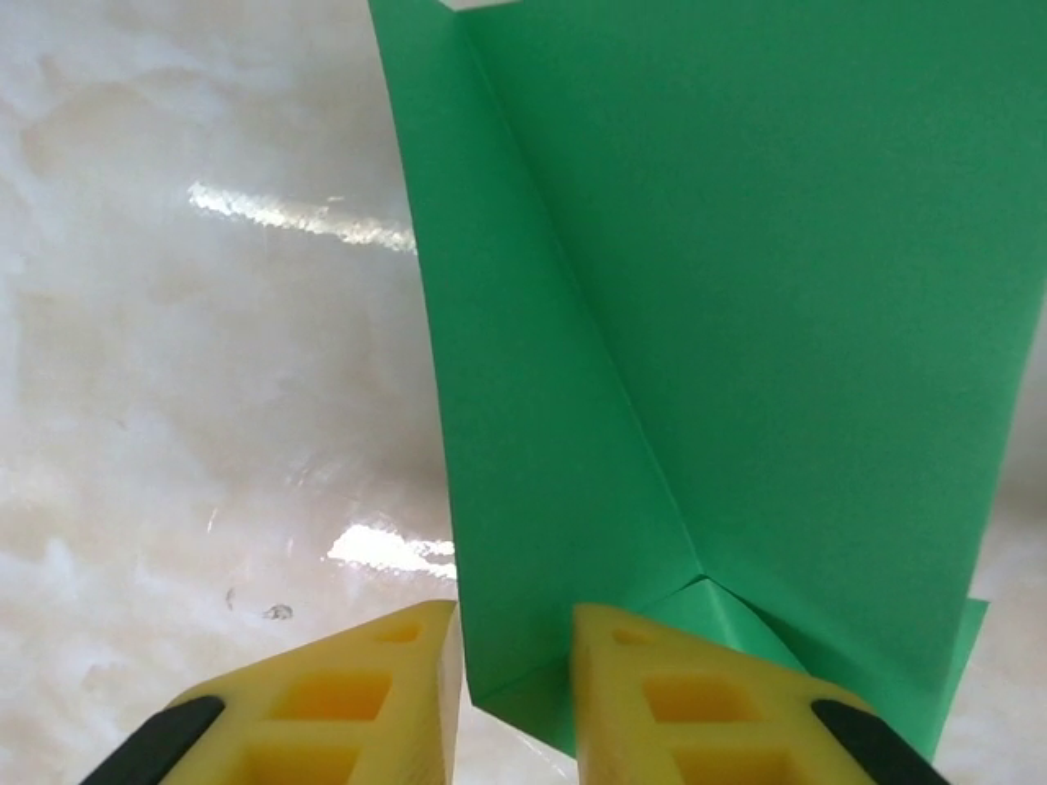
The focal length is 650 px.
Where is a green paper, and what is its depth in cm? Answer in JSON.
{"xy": [732, 237], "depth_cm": 10.9}
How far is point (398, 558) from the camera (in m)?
0.126
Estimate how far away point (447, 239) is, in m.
0.107
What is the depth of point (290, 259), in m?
0.112
